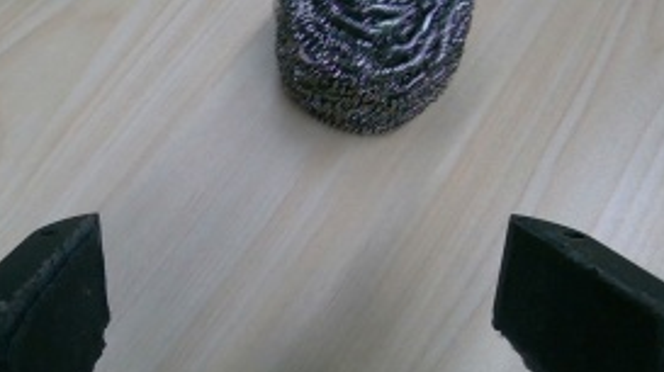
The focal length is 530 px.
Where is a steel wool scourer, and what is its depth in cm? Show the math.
Location: (375, 30)
Edges: (279, 17), (464, 47)
Size in pixels = sqrt((464 - 279)^2 + (47 - 17)^2) = 187 px
Physical size ≈ 5.4 cm
Distance = focal length * physical size / size in pixels = 530 * 5.4 / 187 = 15.3 cm
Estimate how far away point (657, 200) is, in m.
0.162
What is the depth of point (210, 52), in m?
0.190
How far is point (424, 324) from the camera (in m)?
0.152
